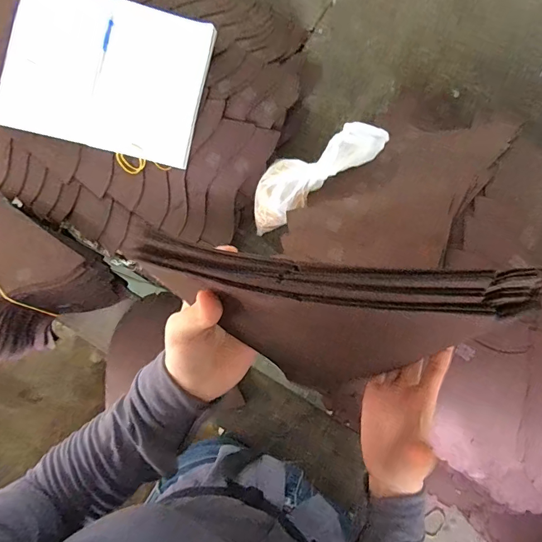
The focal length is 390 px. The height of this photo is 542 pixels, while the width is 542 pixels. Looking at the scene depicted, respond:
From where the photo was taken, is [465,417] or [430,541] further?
[430,541]

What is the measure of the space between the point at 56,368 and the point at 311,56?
1.402 metres

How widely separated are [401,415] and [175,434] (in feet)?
0.668

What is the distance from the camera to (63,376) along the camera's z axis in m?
1.544

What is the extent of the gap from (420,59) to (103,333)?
80.3 centimetres

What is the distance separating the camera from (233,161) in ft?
2.383

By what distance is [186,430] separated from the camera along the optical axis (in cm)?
33.0

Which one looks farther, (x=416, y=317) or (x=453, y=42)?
(x=453, y=42)

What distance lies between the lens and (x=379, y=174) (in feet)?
2.161

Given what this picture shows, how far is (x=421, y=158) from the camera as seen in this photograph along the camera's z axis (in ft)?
2.192

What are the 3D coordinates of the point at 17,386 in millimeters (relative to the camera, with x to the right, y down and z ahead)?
(-943, 437, 1518)

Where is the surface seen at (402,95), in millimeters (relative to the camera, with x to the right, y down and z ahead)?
(261, -345, 765)

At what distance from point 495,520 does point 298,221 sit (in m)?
0.561

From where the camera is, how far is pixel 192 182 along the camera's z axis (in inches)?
28.52

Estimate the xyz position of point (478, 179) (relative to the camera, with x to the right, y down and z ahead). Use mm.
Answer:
(323, -141, 586)

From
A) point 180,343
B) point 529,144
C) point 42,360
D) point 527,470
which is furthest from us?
point 42,360

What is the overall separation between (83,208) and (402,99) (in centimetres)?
63.3

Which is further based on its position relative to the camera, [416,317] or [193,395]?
[416,317]

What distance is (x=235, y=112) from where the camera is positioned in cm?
72.4

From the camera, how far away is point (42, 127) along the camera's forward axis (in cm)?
74.0

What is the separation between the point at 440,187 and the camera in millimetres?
588

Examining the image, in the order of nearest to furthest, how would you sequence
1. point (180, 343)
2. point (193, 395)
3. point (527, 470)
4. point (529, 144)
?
1. point (180, 343)
2. point (193, 395)
3. point (527, 470)
4. point (529, 144)

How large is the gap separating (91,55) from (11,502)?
0.696m
